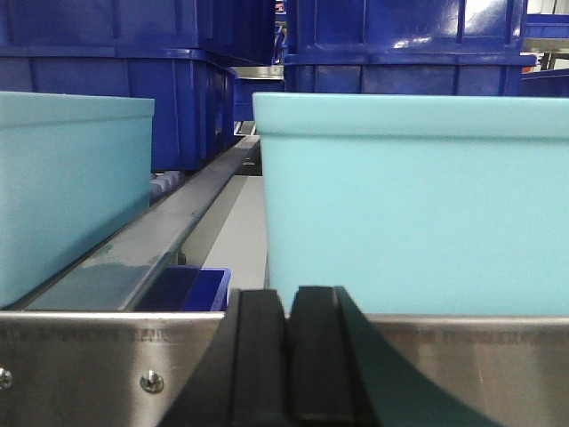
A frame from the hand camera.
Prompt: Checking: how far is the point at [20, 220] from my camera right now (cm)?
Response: Approximately 24.5 cm.

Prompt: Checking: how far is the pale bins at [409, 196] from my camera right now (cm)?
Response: Approximately 20.8 cm.

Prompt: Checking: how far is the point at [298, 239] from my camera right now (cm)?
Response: Approximately 22.1 cm.

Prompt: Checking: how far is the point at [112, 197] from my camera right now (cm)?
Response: Approximately 35.9 cm.

